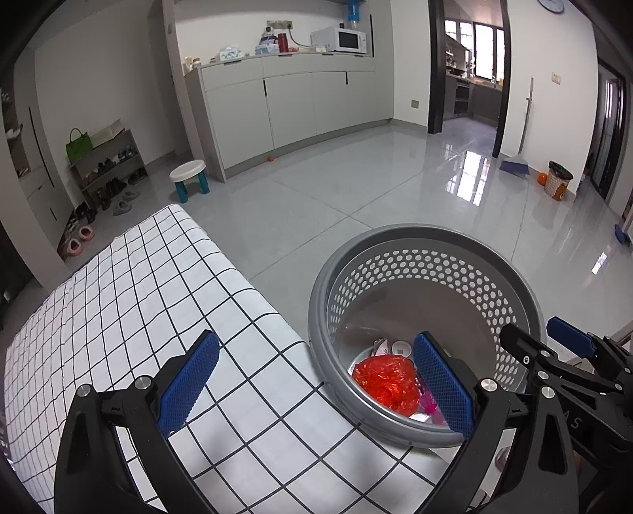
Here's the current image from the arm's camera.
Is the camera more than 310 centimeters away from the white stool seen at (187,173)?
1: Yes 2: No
2
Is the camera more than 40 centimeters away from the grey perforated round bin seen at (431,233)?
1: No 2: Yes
1
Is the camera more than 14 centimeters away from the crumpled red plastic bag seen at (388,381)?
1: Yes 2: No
1
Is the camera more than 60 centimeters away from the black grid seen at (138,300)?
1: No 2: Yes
1
